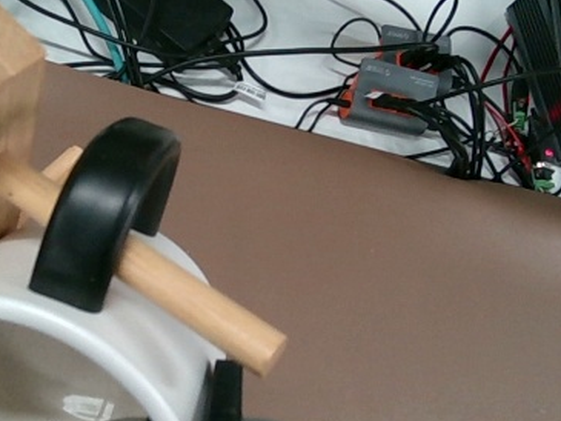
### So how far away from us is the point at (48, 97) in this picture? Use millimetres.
488 millimetres.

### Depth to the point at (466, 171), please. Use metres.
0.647 metres.

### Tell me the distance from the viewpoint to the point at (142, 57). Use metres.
0.554 metres.

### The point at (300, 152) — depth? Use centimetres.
57.7 centimetres.

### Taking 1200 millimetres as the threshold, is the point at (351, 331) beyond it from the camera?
No.

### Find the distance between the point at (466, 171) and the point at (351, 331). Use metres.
0.236 metres.

